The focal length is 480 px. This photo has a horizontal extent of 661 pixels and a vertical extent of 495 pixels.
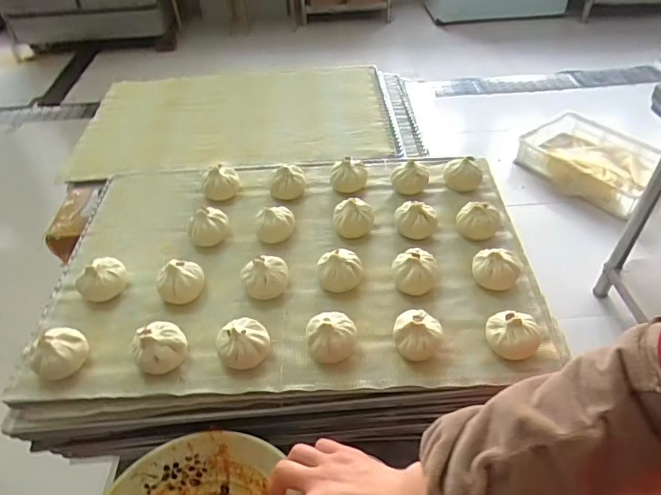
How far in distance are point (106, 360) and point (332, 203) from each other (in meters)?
0.347

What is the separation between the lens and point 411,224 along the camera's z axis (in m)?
0.635

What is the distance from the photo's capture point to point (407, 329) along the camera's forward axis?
0.501 meters

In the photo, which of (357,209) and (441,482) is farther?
(357,209)

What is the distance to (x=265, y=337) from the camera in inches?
20.21

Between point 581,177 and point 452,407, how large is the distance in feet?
5.939

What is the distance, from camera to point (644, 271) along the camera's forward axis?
4.823ft

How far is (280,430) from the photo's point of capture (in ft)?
1.843

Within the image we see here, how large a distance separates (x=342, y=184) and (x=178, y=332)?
308 mm

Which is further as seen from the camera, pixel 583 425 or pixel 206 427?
pixel 206 427

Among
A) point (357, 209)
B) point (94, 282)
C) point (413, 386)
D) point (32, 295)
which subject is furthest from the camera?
point (32, 295)

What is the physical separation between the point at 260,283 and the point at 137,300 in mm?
159

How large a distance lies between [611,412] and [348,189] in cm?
45.7

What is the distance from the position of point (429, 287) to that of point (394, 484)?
0.245 metres

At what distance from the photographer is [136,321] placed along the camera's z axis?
57.3cm

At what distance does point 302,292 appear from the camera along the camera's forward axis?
589 millimetres

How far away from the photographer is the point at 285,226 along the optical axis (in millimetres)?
630

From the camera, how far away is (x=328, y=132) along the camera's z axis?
85.5 cm

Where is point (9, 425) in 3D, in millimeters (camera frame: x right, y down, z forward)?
(-335, 186, 513)

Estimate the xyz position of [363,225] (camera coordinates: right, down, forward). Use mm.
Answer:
(44, -29, 636)

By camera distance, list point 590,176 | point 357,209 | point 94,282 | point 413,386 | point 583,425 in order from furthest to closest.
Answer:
1. point 590,176
2. point 357,209
3. point 94,282
4. point 413,386
5. point 583,425

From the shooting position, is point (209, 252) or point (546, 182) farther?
point (546, 182)

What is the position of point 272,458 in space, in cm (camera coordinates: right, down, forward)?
(-6.1, 22.4, 51.1)
